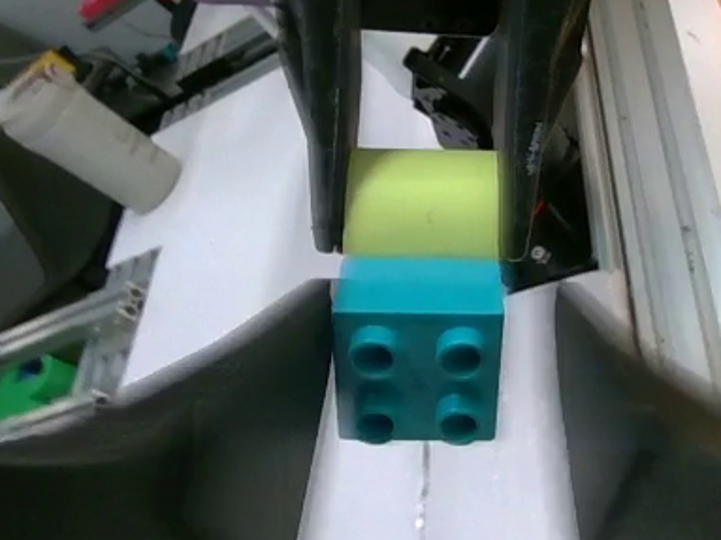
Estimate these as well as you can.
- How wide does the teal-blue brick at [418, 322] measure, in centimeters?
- 3.0cm
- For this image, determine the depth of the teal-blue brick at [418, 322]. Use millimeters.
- 133mm
